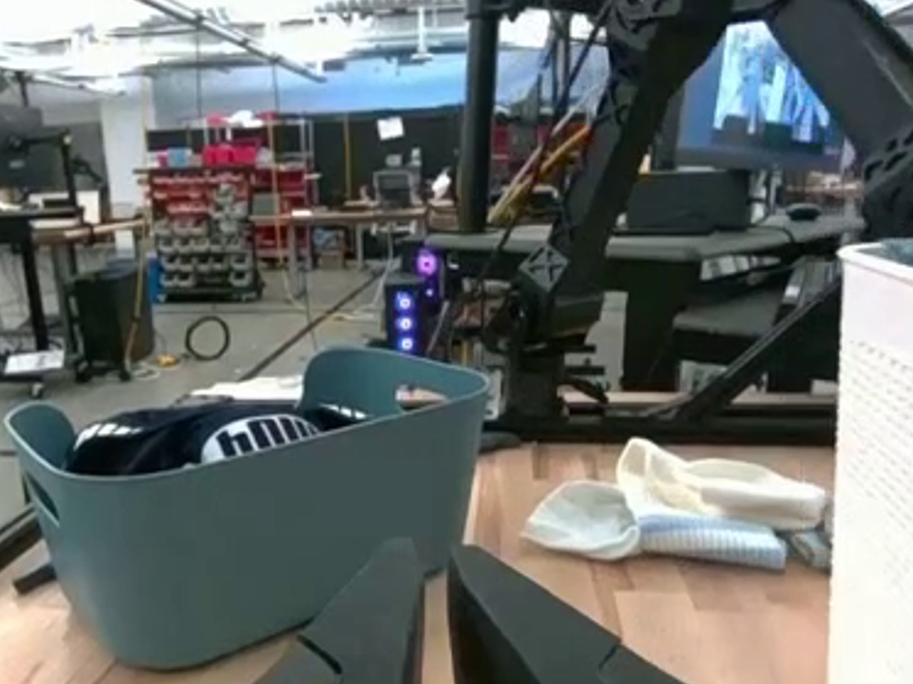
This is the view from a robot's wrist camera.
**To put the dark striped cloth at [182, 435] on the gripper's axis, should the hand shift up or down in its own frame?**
Down

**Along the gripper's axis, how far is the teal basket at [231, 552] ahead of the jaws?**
22.1 centimeters

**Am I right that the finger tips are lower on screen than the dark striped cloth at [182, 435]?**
Yep

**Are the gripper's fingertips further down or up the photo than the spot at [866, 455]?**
Down

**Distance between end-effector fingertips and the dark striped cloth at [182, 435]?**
34.2 centimeters

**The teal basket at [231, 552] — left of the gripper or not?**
Yep

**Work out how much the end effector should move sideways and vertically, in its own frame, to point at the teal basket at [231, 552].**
Left 6.9 centimeters, then down 11.6 centimeters

